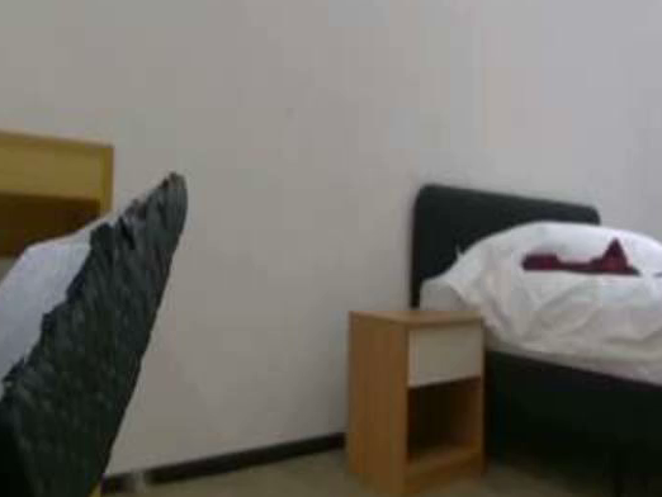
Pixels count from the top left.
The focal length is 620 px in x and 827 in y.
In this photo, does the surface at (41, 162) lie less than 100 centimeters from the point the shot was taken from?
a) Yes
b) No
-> b) No
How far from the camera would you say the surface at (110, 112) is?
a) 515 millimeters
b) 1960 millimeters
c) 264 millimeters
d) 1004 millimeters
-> b) 1960 millimeters
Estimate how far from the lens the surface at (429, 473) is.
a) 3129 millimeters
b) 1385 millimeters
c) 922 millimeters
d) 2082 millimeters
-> d) 2082 millimeters
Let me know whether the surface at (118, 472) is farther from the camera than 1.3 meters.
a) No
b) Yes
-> b) Yes
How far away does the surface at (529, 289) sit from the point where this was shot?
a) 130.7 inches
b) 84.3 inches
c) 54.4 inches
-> b) 84.3 inches
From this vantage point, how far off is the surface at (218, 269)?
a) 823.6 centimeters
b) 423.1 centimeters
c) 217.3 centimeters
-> c) 217.3 centimeters
